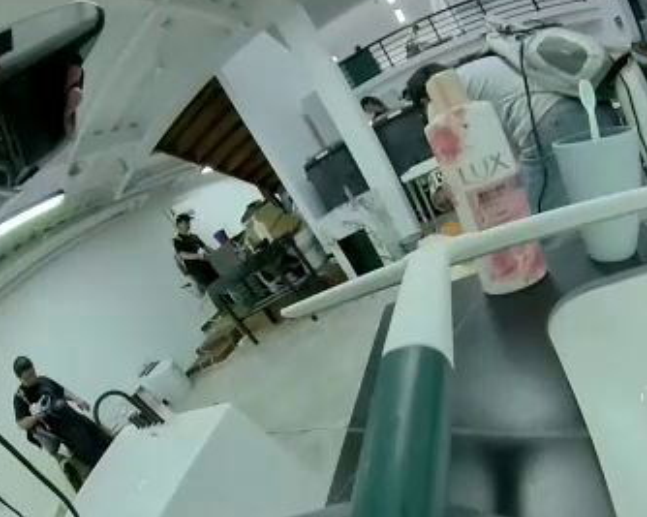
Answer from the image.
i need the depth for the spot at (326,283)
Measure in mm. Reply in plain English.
3327 mm from the camera.
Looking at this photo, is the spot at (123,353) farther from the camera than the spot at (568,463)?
Yes
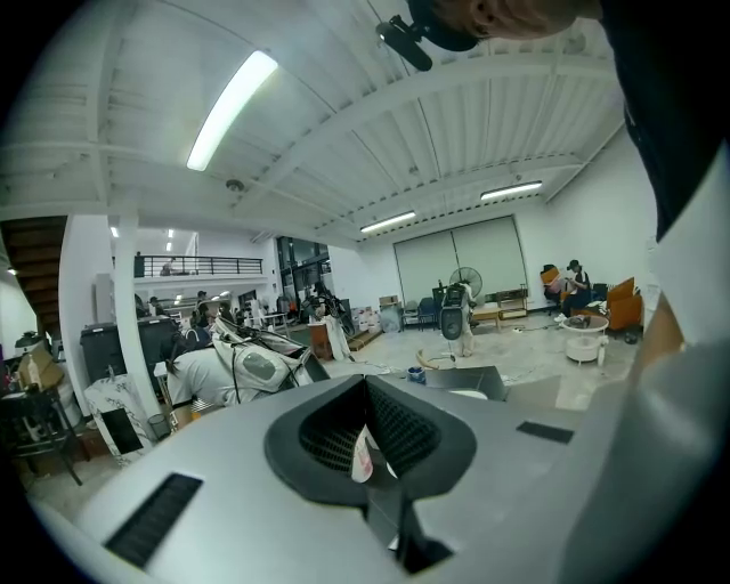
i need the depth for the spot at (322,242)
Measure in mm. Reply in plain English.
4014 mm from the camera.
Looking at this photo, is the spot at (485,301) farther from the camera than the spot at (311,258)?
No
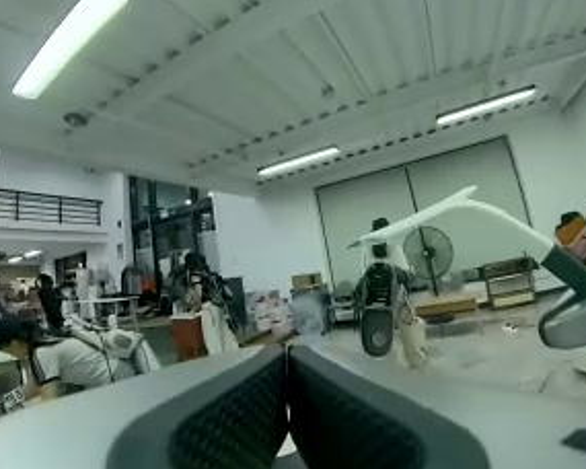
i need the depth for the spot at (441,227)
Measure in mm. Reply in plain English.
4909 mm from the camera.
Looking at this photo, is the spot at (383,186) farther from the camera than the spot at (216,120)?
Yes
